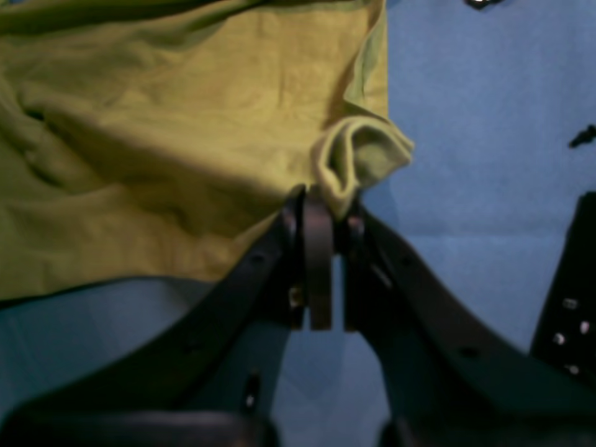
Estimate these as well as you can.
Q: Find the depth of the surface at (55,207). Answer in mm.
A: The surface at (55,207) sits about 239 mm away.
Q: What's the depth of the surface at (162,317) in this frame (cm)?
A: The camera is 22.3 cm from the surface at (162,317).
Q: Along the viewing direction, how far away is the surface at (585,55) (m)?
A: 0.211 m.
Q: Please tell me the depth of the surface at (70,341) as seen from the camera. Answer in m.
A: Around 0.247 m.
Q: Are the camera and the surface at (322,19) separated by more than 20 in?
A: No.
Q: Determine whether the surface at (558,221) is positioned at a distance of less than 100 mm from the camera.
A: No.
